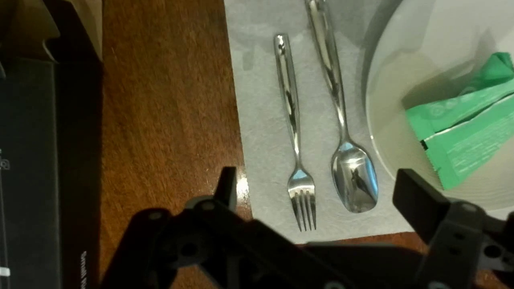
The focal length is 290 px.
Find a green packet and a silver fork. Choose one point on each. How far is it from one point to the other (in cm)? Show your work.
Green packet: pixel (474, 133), depth: about 24.0 cm
Silver fork: pixel (288, 88), depth: about 26.0 cm
Offset in the image plane: about 15.4 cm
Depth offset = 26.0 - 24.0 = 2.0 cm
Total distance = sqrt(offset in the image plane^2 + depth offset^2) = sqrt(15.4^2 + 2.0^2) = 15.5 cm
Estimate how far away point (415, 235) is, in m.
0.30
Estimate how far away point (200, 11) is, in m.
0.25
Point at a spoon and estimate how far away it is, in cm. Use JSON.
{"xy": [353, 177], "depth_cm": 27.0}
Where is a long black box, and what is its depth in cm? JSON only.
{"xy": [28, 168], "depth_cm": 21.4}
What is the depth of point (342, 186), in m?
0.27
